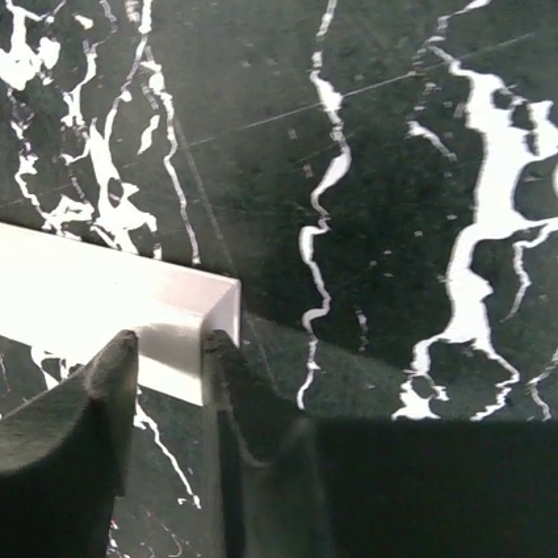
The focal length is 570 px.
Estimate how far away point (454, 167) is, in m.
0.119
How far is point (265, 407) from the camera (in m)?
0.090
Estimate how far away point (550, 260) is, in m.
0.119
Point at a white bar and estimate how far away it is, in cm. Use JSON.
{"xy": [54, 290], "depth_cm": 16.1}
